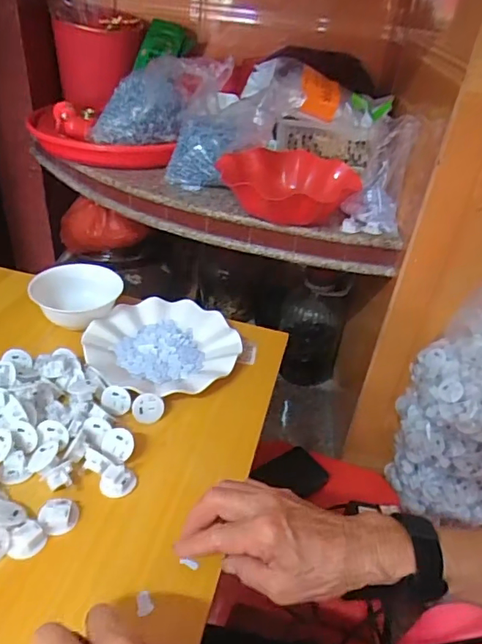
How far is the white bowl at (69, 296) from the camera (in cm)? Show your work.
Edge pixels: (27, 290), (123, 290)
True span ~ 13.0 cm
Apparent span = 123 - 27 = 96 px
Focal length ~ 480 px
Depth = focal length * true span / apparent span = 480 * 13.0 / 96 = 65.0 cm
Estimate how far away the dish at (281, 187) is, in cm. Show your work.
Edge pixels: (221, 178), (362, 184)
True span ~ 23.2 cm
Apparent span = sqrt((362 - 221)**2 + (184 - 178)**2) = 141 px
Depth = focal length * true span / apparent span = 480 * 23.2 / 141 = 79.0 cm
